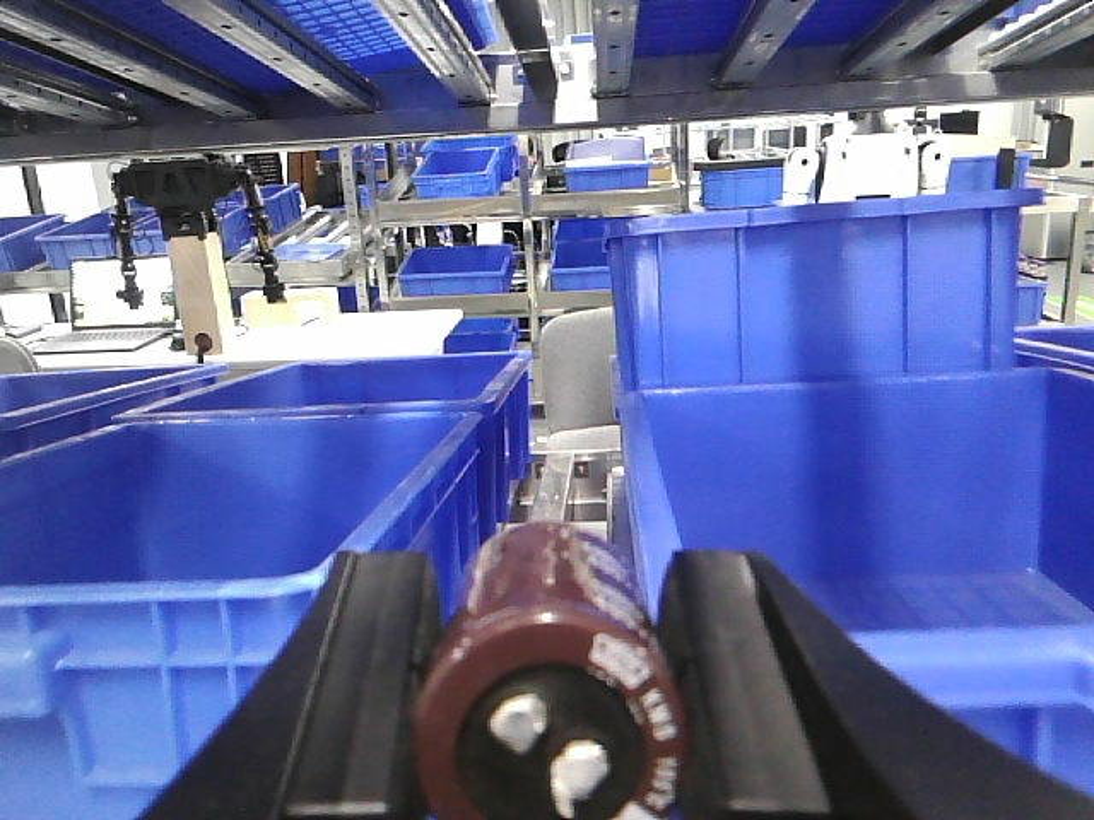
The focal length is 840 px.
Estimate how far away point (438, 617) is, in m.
0.108
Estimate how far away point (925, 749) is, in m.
0.073
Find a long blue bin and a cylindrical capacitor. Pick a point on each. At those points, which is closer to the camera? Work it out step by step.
Long blue bin: at (168, 547), depth ≈ 73.4 cm
Cylindrical capacitor: at (549, 716), depth ≈ 9.1 cm
Depths: 9.1 < 73.4
Answer: cylindrical capacitor
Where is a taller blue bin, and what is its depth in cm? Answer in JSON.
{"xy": [431, 374], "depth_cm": 115.4}
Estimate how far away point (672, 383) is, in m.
0.699
